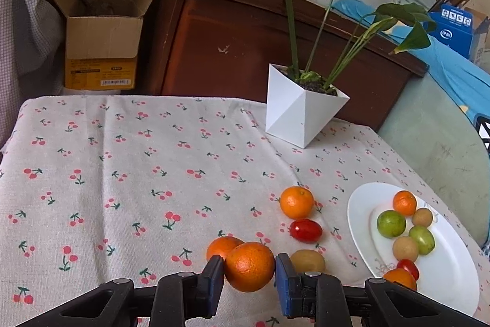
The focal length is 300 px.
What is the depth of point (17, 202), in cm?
17.2
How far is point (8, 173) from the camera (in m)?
0.18
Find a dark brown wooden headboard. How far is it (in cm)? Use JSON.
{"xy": [215, 30], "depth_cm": 32.4}
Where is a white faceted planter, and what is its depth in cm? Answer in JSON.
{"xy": [298, 114], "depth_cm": 35.3}
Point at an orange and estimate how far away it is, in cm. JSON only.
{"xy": [250, 264], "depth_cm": 14.4}
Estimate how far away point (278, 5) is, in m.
0.31
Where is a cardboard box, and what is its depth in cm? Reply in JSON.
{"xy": [103, 44], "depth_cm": 38.0}
